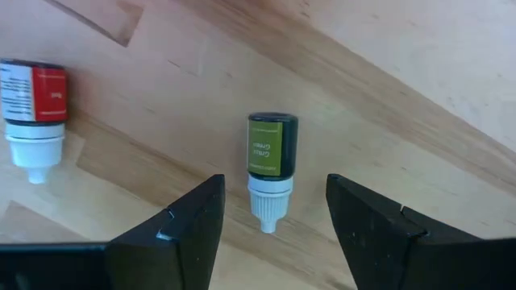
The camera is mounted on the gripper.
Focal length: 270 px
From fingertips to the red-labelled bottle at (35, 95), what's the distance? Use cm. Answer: 9.8 centimetres
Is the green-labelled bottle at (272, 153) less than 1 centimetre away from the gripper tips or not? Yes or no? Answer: no
